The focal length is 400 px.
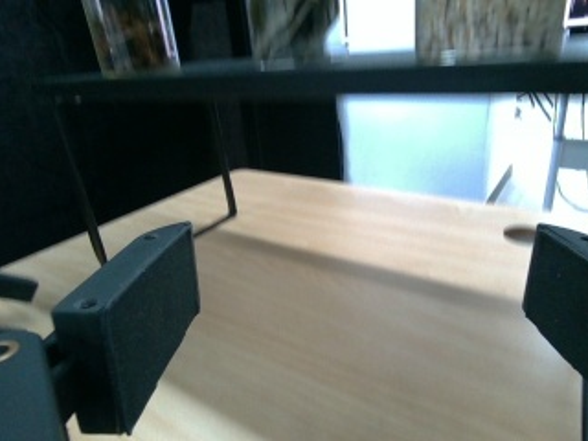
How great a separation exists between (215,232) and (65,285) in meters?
0.184

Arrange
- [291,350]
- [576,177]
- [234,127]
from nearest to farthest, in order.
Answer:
[291,350], [234,127], [576,177]

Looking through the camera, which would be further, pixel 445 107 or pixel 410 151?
pixel 410 151

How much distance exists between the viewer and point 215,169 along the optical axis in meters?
1.709

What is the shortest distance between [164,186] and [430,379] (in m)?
1.402

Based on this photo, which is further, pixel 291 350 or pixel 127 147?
pixel 127 147

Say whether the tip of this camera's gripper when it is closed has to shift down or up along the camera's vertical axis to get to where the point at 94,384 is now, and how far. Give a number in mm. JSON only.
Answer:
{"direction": "down", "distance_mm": 20}

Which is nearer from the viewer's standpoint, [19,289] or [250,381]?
[250,381]

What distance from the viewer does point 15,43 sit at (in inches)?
43.81

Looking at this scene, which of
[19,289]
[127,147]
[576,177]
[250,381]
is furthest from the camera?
[576,177]

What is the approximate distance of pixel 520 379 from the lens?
272 mm

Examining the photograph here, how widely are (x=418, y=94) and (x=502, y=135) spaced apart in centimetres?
208.1

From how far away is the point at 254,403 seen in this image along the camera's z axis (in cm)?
28.5

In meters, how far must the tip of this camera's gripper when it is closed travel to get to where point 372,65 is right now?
0.114

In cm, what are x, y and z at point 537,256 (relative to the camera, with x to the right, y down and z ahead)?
(5.7, 0.8, 8.8)

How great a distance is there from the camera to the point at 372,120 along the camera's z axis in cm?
194.2

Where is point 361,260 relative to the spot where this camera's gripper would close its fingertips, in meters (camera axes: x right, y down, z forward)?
(0.059, 0.038, 0.338)

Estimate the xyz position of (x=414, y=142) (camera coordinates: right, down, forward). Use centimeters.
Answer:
(58.0, -37.6, 187.8)

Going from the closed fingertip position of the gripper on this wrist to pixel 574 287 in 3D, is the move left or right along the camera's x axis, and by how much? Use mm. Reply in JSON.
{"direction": "right", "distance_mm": 39}

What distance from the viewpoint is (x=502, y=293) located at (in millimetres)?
364

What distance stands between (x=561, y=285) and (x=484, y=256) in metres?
0.378

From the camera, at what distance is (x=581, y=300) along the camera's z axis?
7.5 centimetres

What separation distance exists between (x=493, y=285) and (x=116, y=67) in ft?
1.274

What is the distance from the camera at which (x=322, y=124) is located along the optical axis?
176.2 cm

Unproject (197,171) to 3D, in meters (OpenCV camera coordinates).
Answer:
(-0.383, -0.196, 1.639)

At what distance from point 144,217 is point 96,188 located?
0.826 m

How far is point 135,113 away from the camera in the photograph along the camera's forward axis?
1409 mm
